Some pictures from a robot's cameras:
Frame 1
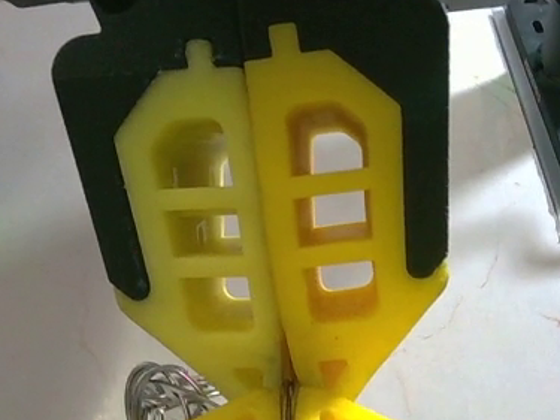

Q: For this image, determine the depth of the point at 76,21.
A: 563 millimetres
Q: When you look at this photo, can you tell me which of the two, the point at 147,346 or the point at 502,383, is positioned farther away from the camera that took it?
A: the point at 147,346
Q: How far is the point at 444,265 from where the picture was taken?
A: 84 millimetres
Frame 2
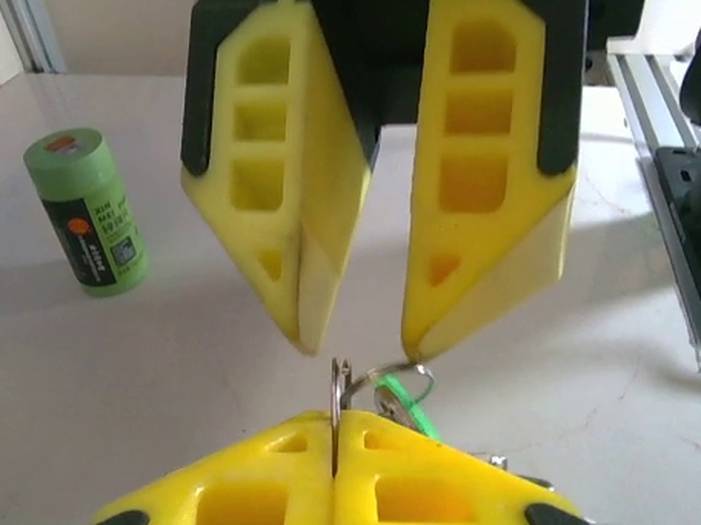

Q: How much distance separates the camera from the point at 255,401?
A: 345 millimetres
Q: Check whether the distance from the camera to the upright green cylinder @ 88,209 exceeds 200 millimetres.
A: yes
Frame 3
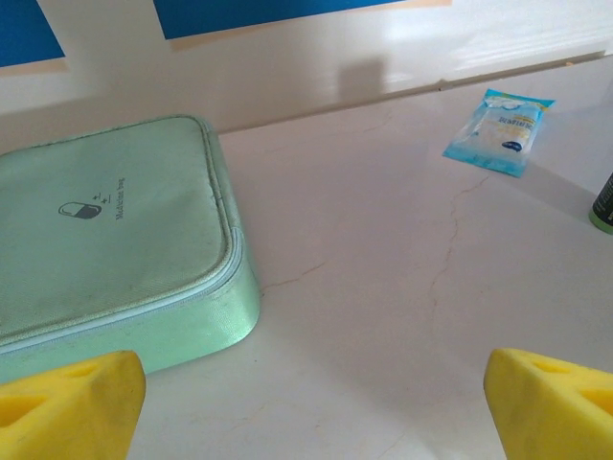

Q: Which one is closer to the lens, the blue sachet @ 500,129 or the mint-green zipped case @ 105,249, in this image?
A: the mint-green zipped case
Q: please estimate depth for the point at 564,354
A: 288 millimetres
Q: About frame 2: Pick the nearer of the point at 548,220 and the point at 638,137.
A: the point at 548,220
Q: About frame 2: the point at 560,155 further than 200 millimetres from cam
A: no
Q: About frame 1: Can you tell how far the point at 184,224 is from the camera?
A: 87 millimetres
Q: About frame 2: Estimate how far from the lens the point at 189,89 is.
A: 114 millimetres
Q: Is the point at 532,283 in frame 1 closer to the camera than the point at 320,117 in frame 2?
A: no
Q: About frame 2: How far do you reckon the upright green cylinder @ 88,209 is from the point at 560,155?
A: 337 millimetres
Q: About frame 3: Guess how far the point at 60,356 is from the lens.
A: 247 millimetres
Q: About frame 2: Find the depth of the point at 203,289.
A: 417 millimetres
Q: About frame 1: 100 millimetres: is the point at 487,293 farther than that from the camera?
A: yes
